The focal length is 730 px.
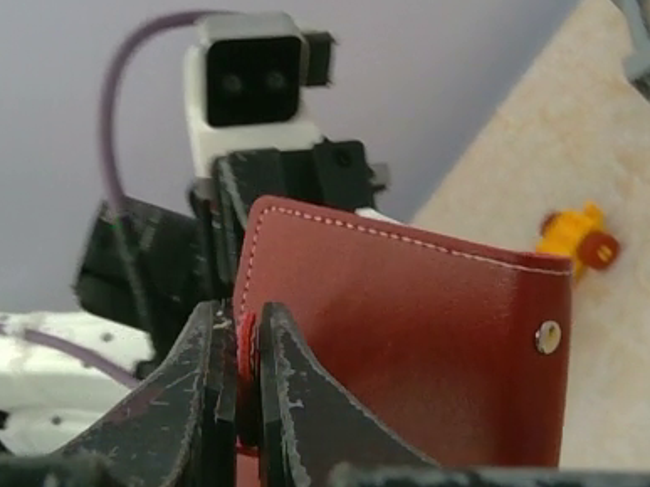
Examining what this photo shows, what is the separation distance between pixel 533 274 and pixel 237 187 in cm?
13.3

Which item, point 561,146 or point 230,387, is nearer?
point 230,387

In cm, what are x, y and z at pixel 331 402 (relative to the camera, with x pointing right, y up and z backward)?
(0.1, -2.0, -9.2)

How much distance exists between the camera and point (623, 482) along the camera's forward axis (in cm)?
3.4

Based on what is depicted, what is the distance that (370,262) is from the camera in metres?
0.161

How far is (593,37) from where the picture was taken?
2.276 ft

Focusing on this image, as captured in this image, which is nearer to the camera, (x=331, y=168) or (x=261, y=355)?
(x=261, y=355)

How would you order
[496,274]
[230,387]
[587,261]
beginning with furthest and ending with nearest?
[587,261], [496,274], [230,387]

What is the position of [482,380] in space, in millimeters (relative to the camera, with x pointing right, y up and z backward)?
(34, -30, -162)

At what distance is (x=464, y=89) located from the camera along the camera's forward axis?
80.4cm

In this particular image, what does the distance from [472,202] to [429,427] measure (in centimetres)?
56.9

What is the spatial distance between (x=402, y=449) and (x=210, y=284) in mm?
216

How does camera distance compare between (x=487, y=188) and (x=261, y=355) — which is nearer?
(x=261, y=355)

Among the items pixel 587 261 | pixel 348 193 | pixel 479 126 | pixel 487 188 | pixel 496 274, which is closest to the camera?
pixel 496 274

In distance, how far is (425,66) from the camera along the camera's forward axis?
78.1 centimetres

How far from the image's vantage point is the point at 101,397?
1.467 ft

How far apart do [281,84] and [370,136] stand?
1.660 feet

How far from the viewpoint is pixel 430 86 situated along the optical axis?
2.597 feet

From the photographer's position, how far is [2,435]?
49.7cm

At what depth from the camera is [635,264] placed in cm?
53.2

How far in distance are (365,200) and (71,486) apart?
0.244 m

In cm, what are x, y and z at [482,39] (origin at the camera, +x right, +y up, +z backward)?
(16.9, 22.0, -78.9)

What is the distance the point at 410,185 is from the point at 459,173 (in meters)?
0.088
